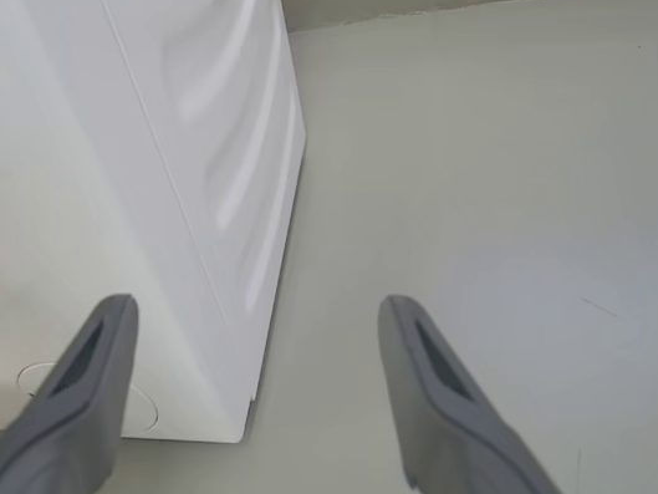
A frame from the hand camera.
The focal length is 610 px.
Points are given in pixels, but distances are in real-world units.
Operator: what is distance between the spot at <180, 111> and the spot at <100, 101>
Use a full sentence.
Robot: The 3D distance between the spot at <180, 111> and the spot at <100, 101> comes to 0.086 meters.
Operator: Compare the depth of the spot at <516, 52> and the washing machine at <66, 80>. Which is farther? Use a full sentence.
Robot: Given the spot at <516, 52> and the washing machine at <66, 80>, the farther one from the lens is the spot at <516, 52>.
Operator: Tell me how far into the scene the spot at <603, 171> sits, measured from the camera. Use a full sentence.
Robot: Seen from the camera, the spot at <603, 171> lies at a depth of 0.617 meters.
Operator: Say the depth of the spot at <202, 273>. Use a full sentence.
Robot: The estimated depth of the spot at <202, 273> from the camera is 0.371 meters.
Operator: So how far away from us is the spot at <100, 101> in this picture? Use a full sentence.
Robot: Measured from the camera, the spot at <100, 101> is 0.252 meters away.
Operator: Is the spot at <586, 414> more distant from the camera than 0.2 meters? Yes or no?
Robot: Yes.
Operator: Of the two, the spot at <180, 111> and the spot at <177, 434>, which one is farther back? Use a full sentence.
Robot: Measured from the camera, the farther of the spot at <180, 111> and the spot at <177, 434> is the spot at <177, 434>.
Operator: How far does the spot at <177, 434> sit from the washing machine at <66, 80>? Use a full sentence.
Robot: The direct distance between the washing machine at <66, 80> and the spot at <177, 434> works out to 0.299 meters.
